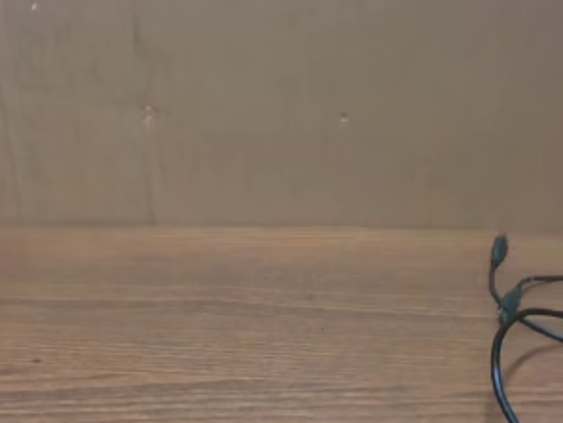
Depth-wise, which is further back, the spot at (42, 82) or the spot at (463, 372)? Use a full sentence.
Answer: For the spot at (42, 82) versus the spot at (463, 372), the deeper object is the spot at (42, 82).
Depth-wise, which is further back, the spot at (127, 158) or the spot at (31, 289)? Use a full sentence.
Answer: For the spot at (127, 158) versus the spot at (31, 289), the deeper object is the spot at (127, 158).
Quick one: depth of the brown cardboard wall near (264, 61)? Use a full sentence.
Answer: Measured from the camera, the brown cardboard wall near (264, 61) is 58.3 centimeters away.
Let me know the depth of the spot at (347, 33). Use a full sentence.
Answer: The estimated depth of the spot at (347, 33) from the camera is 56.9 centimeters.
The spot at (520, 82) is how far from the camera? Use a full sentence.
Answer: The z-distance from the camera to the spot at (520, 82) is 57.2 centimeters.
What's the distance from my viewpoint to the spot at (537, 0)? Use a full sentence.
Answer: The spot at (537, 0) lies at roughly 54.7 centimeters from the camera.
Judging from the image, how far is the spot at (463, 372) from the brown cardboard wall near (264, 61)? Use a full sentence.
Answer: The straight-line distance between the spot at (463, 372) and the brown cardboard wall near (264, 61) is 33.2 centimeters.
